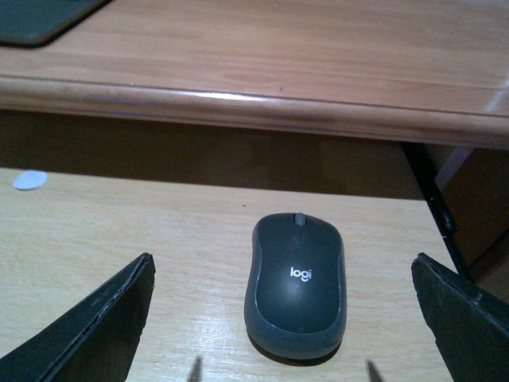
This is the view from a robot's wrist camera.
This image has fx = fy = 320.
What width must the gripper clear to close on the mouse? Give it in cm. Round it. It's about 5 centimetres across.
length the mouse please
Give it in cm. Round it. close to 9 centimetres
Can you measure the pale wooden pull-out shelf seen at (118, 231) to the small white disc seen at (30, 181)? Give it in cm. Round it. 9 centimetres
